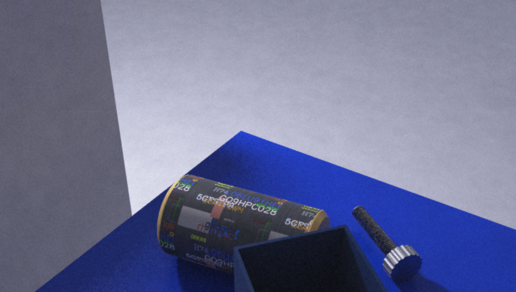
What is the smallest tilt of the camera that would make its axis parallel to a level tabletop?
Around 34°
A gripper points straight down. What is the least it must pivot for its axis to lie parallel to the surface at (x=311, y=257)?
Around 0°
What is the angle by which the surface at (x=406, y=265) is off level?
Around 90°
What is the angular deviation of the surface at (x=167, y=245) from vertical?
Around 8°
